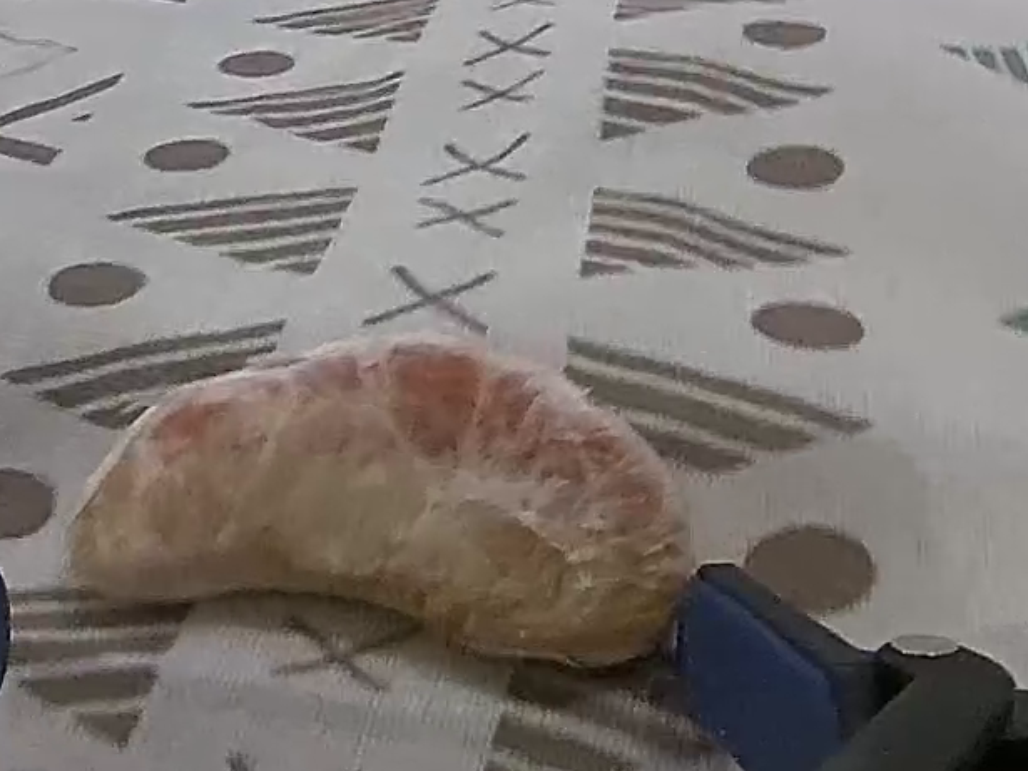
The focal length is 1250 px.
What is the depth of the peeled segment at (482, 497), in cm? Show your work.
Physical size: about 7.6 cm
Edges: (121, 443), (686, 529)
Apparent size = sqrt((686 - 121)^2 + (529 - 443)^2) = 572 px
Depth = focal length * physical size / apparent size = 1250 * 7.6 / 572 = 16.6 cm
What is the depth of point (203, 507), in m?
0.161
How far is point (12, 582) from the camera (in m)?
0.182
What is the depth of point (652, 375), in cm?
18.9
